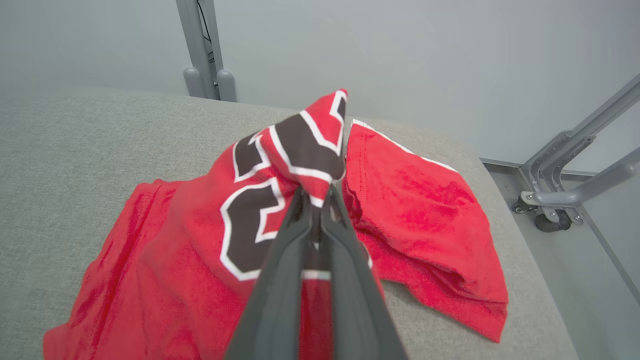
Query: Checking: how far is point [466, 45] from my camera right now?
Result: 530 millimetres
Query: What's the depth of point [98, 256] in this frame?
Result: 165 millimetres
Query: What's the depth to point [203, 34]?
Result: 522 millimetres
